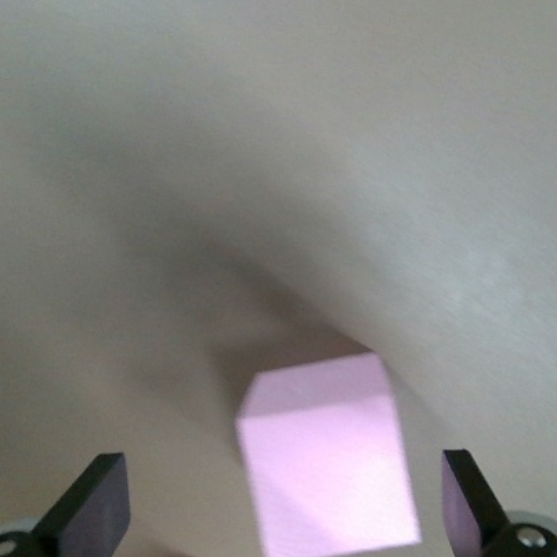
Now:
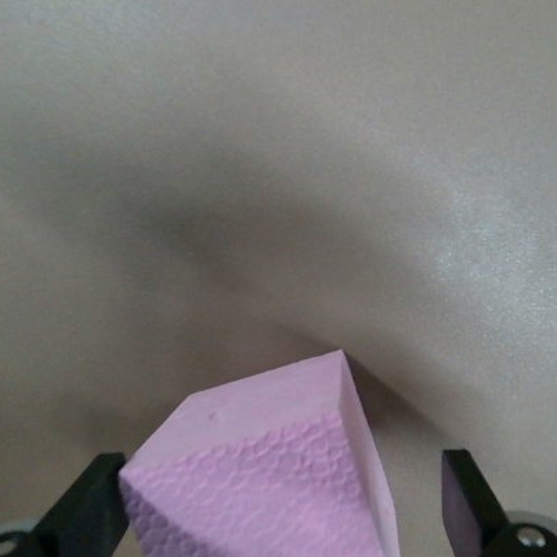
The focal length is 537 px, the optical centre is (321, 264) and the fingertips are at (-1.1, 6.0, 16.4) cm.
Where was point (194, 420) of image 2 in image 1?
[278, 393]
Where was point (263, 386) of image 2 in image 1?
[322, 375]
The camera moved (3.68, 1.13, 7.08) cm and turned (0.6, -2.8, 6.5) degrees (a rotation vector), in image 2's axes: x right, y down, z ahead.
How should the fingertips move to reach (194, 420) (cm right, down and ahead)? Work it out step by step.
Same point in image 1: (278, 393)
Lens distortion: small
With the camera's turn undone = (278, 393) rotated by (-0.6, 2.8, -6.5) degrees = (319, 401)
Parallax in x = 319 − 194 = 125 px
Pixels from centre = 319 − 321 = -2 px
Depth = (focal length × move right − pixels from centre × move ahead) / parallax = (537 × 3.68 − (-2) × 7.08) / 125 = (1976.16 − (-14.16)) / 125 = 1990.32 / 125 = 15.9 cm
Right of the camera = (x − centre x) × depth / focal length = (194 − 321) × 15.9 / 537 = -3.8 cm
Down from the camera = (y − centre y) × depth / focal length = (420 − 264) × 15.9 / 537 = 4.6 cm
From the fingertips = (right, down, depth) − fingertips = (-3.8, 4.6, 15.9) − (-1.1, 6.0, 16.4) = (-2.7, -1.4, -0.5) cm
Between the fingers? maybe
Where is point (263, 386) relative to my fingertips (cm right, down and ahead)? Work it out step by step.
Same point in image 1: (322, 375)
Lens distortion: small
With the camera's turn undone = (322, 375) rotated by (-0.6, 2.8, -6.5) degrees = (361, 379)
Parallax in x = 361 − 263 = 98 px
Pixels from centre = 361 − 321 = 40 px
Depth = (focal length × move right − pixels from centre × move ahead) / parallax = (537 × 3.68 − 40 × 7.08) / 98 = (1976.16 − 283.2) / 98 = 1692.96 / 98 = 17.3 cm
Right of the camera = (x − centre x) × depth / focal length = (263 − 321) × 17.3 / 537 = -1.9 cm
Down from the camera = (y − centre y) × depth / focal length = (386 − 264) × 17.3 / 537 = 3.9 cm
From the fingertips = (right, down, depth) − fingertips = (-1.9, 3.9, 17.3) − (-1.1, 6.0, 16.4) = (-0.8, -2.1, 0.9) cm
Between the fingers? no
